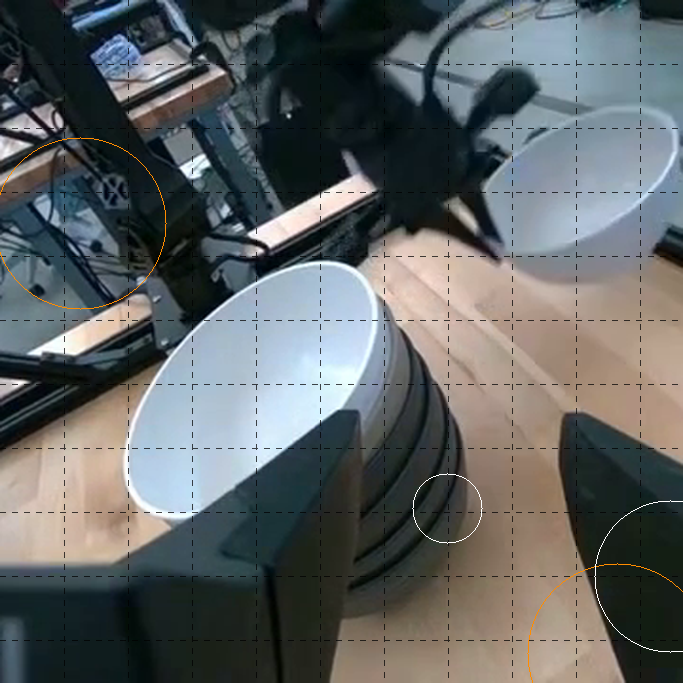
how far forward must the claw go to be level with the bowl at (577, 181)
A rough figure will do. 39 cm
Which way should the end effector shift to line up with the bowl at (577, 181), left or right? Right
